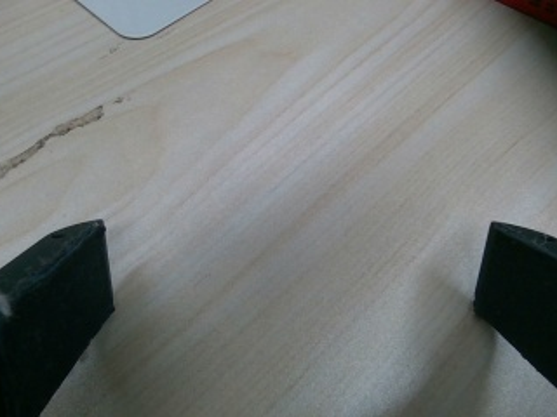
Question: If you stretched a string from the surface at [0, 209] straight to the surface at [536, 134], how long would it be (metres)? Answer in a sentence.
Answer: The segment joining the surface at [0, 209] and the surface at [536, 134] has a length of 0.167 m.

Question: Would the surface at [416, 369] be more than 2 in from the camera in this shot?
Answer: yes

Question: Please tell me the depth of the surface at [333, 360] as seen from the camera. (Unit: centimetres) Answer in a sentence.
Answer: From the lens, the surface at [333, 360] is about 9.1 cm away.

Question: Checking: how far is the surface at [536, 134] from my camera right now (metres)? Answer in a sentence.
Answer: The z-distance from the camera to the surface at [536, 134] is 0.126 m.

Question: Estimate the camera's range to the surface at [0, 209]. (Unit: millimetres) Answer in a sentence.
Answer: From the lens, the surface at [0, 209] is about 105 mm away.

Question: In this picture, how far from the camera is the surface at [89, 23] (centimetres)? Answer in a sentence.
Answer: The camera sees the surface at [89, 23] at a depth of 14.1 cm.

